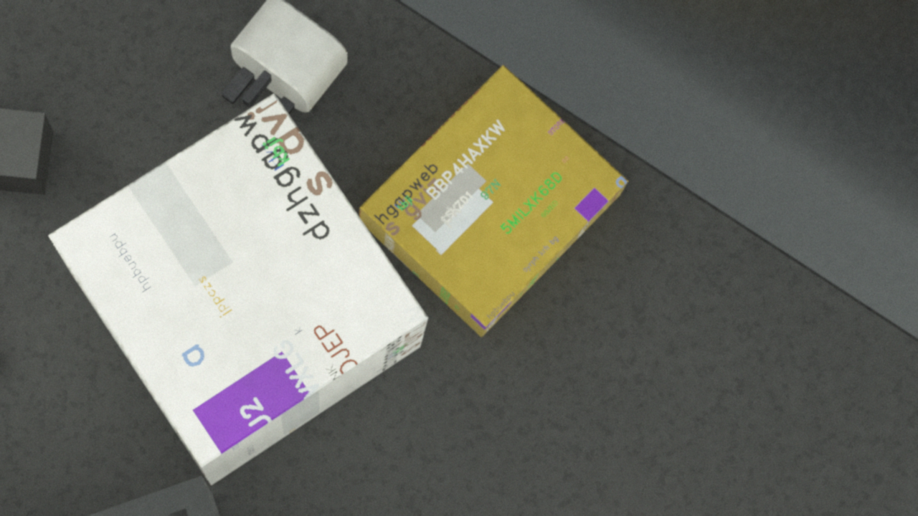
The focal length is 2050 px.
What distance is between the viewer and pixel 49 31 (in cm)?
89.9

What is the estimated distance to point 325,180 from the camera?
0.820 meters

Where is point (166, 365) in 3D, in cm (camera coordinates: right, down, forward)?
(-11.4, 4.2, 80.0)

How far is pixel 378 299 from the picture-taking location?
81.1cm

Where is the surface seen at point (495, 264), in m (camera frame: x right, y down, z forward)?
(0.015, 0.003, 0.863)

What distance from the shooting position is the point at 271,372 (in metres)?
0.802

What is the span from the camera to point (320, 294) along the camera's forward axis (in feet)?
2.658

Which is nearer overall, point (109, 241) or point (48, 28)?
point (109, 241)

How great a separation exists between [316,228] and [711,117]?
0.209 metres

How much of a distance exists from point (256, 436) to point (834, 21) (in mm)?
275

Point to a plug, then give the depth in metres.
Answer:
(285, 58), 0.870 metres

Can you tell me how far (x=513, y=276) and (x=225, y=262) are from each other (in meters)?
0.126

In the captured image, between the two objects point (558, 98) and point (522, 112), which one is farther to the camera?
point (558, 98)

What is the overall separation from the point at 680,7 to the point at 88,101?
26.0 centimetres

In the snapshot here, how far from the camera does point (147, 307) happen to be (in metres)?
0.805

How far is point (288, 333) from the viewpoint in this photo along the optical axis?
2.645ft

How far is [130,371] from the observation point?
2.857 feet
